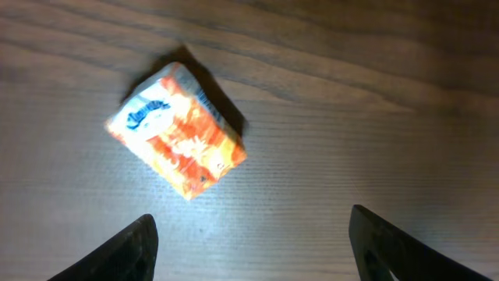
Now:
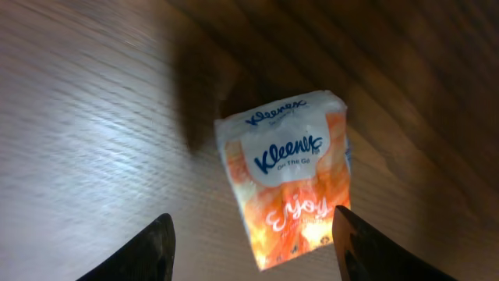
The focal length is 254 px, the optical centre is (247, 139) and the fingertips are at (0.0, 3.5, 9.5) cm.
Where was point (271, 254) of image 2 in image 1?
[185, 187]
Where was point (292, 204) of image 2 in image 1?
[176, 148]
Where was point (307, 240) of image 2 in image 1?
[209, 170]
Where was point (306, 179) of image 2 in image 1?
[172, 129]
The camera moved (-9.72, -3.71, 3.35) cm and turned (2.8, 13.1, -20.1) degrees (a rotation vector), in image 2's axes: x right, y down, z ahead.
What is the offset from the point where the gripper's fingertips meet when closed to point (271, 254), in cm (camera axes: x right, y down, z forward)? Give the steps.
In image 1: (185, 187)
Lens distortion: small
Without the rotation = (185, 187) rotated by (-2.8, -13.1, 20.1) degrees = (102, 167)
Parallax in x = 102 - 271 = -169 px
Pixels from centre = 102 - 247 = -145 px
Depth = (focal length · move right - pixels from centre · move ahead) / parallax = (254 · (-9.72) - (-145) · 3.35) / (-169) = (-2468.88 - (-485.75)) / (-169) = -1983.13 / (-169) = 11.7 cm
Right of the camera = (x - centre x) · depth / focal length = (271 - 247) · 11.7 / 254 = 1.1 cm
Down from the camera = (y - centre y) · depth / focal length = (254 - 139) · 11.7 / 254 = 5.3 cm
From the fingertips = (right, down, depth) - fingertips = (1.1, 5.3, 11.7) - (0.0, 3.5, 9.5) = (1.1, 1.8, 2.2) cm
Between the fingers? no
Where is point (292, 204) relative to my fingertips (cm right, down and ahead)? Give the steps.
In image 1: (176, 148)
Lens distortion: small
Without the rotation = (176, 148) rotated by (-2.8, -13.1, 20.1) degrees = (108, 123)
Parallax in x = 108 - 292 = -184 px
Pixels from centre = 108 - 247 = -139 px
Depth = (focal length · move right - pixels from centre · move ahead) / parallax = (254 · (-9.72) - (-139) · 3.35) / (-184) = (-2468.88 - (-465.65)) / (-184) = -2003.23 / (-184) = 10.9 cm
Right of the camera = (x - centre x) · depth / focal length = (292 - 247) · 10.9 / 254 = 1.9 cm
Down from the camera = (y - centre y) · depth / focal length = (204 - 139) · 10.9 / 254 = 2.8 cm
From the fingertips = (right, down, depth) - fingertips = (1.9, 2.8, 10.9) - (0.0, 3.5, 9.5) = (1.9, -0.7, 1.4) cm
Between the fingers? no
